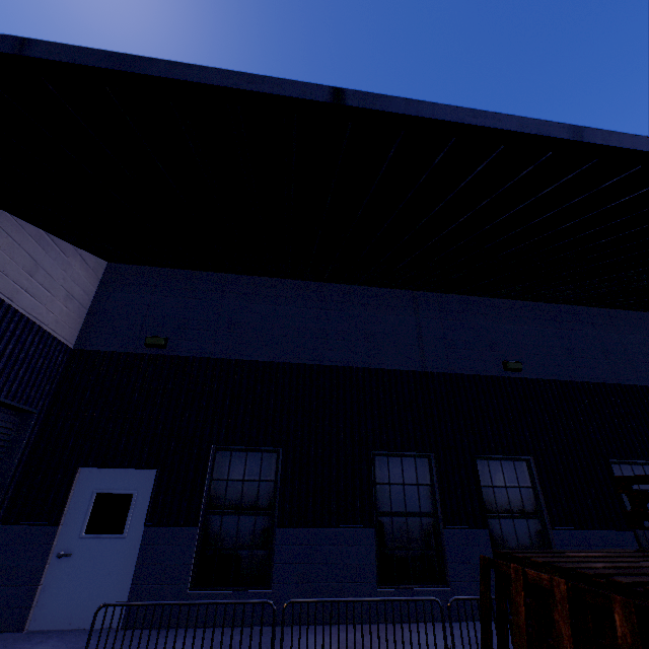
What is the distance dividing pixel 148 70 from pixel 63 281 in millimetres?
6302

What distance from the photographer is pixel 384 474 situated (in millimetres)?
7340

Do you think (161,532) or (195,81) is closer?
(195,81)

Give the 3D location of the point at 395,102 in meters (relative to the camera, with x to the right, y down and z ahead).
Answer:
(0.62, -1.92, 2.82)

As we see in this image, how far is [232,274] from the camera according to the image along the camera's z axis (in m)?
9.05

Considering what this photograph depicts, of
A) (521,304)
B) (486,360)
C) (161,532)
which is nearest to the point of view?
(161,532)

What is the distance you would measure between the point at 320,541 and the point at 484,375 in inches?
223

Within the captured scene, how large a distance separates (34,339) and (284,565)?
6570 mm

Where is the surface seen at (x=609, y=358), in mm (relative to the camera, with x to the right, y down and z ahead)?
(8316, 990, 9453)

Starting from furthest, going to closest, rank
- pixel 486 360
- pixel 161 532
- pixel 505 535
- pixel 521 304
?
pixel 521 304 → pixel 486 360 → pixel 505 535 → pixel 161 532

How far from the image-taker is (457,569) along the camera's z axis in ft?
21.5

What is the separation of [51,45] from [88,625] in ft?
26.7

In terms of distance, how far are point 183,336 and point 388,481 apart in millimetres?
5953

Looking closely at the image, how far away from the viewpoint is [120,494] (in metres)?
6.47

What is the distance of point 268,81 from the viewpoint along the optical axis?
2.70 meters

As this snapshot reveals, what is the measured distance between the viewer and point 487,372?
8.70m

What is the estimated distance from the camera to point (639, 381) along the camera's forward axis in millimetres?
9219

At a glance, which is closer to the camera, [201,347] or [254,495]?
[254,495]

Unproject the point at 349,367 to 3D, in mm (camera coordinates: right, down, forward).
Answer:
(631, 1095, 8242)

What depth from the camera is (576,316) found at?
1000 centimetres

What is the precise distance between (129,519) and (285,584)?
10.6ft

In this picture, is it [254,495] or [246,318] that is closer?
[254,495]

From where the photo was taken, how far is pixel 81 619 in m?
5.57
